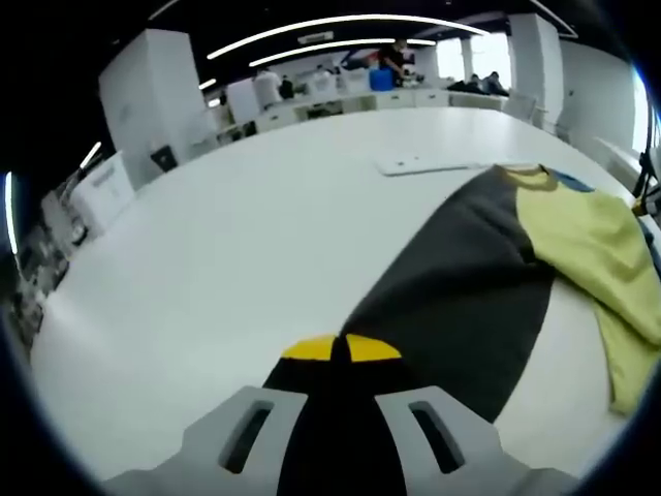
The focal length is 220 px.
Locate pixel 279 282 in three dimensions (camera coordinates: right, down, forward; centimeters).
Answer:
(-4.6, 3.1, 16.5)

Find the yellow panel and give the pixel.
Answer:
[589,243]

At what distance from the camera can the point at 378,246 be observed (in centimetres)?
17.6

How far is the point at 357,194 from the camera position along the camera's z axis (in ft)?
0.800

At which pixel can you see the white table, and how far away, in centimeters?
[238, 227], 23.9 centimeters

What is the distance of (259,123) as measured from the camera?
1745mm

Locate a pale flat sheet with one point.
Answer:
(429, 162)

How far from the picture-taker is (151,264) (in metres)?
0.224

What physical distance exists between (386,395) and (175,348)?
0.166 metres

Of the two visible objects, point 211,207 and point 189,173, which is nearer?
point 211,207

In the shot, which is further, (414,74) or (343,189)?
(414,74)

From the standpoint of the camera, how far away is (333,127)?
21.81 inches

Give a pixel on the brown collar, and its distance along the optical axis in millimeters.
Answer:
(522, 174), 222 millimeters

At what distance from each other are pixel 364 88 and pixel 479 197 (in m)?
2.160

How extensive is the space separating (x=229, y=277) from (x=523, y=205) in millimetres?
306

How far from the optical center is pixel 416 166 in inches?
10.92

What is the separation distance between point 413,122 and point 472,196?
16.12 inches

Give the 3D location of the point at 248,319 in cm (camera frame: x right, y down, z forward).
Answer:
(-6.5, 5.5, 14.2)

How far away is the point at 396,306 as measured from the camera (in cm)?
12.2

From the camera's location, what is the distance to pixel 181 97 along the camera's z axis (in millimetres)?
1621

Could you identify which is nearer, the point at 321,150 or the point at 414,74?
the point at 321,150
